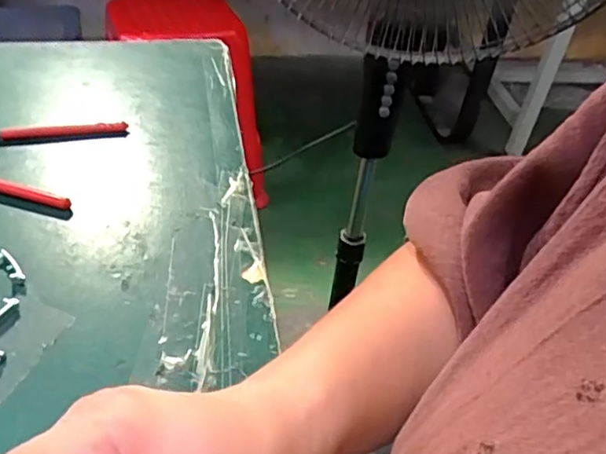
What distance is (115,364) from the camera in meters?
0.31

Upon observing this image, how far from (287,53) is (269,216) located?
81.7 centimetres

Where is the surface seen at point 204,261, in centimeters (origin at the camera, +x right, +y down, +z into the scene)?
(-6.3, 2.2, 37.7)

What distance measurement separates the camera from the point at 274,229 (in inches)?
64.91

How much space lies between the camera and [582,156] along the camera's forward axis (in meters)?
0.23

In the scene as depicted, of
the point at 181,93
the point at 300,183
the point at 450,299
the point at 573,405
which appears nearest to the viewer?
the point at 573,405

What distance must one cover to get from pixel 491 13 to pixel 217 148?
27.3 cm

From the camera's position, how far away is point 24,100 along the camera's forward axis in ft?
1.64

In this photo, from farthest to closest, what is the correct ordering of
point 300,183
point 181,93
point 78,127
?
point 300,183 > point 181,93 > point 78,127

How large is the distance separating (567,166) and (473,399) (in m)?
0.10

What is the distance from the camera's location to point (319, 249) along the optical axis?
1698mm

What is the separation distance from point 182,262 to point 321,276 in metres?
1.08

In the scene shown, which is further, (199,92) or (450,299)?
(199,92)

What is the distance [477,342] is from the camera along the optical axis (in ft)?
0.74

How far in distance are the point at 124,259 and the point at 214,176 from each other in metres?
0.10

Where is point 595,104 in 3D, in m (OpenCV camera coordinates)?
(0.108, -0.045, 0.227)

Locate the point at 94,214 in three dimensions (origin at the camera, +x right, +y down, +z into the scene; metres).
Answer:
(-0.143, -0.009, 0.401)

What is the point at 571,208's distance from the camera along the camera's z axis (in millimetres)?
228

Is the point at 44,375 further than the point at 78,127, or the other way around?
the point at 78,127

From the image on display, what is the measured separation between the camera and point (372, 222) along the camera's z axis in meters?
1.57

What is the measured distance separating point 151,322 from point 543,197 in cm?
21.3

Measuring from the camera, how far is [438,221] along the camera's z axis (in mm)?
307

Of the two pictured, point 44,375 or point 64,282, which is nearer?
point 44,375
